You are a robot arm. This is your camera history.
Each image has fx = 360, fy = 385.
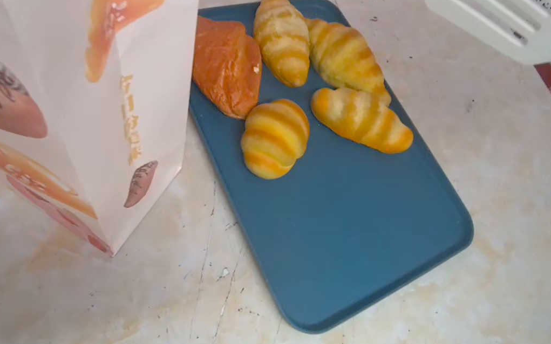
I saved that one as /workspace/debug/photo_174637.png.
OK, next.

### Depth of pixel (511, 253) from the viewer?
17.8 inches.

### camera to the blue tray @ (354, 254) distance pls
15.1 inches.

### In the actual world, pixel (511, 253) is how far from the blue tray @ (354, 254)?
8.6 inches.

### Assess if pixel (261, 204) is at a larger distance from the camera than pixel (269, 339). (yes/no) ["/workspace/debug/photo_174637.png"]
Yes.

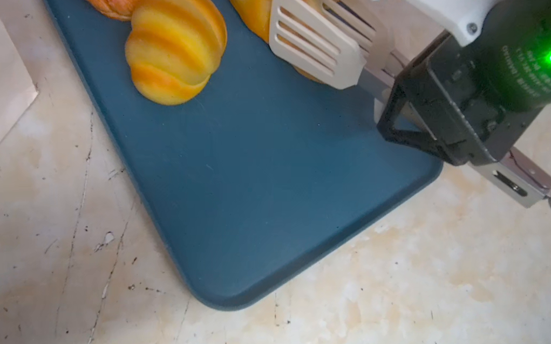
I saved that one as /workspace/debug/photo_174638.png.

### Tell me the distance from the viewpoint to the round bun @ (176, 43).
10.0 inches.

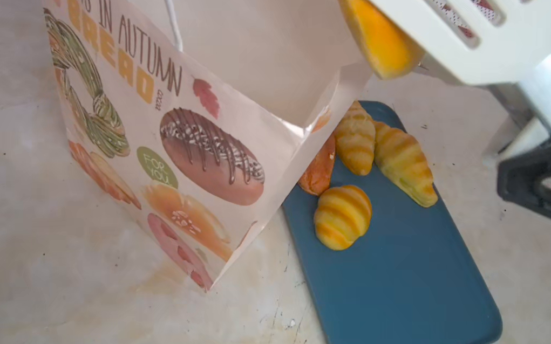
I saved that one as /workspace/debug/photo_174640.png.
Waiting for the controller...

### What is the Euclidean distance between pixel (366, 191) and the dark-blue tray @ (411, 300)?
5.9 inches.

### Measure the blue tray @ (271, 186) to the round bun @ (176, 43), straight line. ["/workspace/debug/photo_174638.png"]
4.7 inches.

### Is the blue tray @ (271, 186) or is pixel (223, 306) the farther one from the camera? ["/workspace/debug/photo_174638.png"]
The blue tray @ (271, 186).

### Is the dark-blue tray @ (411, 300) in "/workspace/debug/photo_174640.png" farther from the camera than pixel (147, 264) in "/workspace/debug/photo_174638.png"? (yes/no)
Yes.

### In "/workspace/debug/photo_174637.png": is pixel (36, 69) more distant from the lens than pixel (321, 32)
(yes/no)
No.

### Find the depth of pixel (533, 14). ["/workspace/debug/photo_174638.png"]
6.7 inches.

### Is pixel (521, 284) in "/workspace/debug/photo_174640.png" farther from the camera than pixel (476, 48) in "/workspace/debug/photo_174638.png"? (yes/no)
Yes.

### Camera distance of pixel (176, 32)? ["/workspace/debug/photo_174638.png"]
10.0 inches.

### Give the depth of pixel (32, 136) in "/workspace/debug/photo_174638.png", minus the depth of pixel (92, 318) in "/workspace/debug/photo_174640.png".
-3.2 inches.

